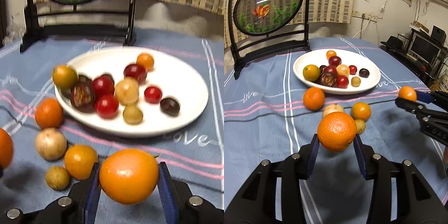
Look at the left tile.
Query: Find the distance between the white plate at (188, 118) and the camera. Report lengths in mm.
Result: Looks like 225 millimeters.
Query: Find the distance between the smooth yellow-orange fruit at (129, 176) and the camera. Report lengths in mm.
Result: Looks like 98 millimeters.
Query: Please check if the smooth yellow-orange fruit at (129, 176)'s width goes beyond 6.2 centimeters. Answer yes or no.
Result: No.
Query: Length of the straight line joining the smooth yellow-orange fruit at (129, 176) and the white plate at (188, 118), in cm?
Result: 15 centimeters or so.
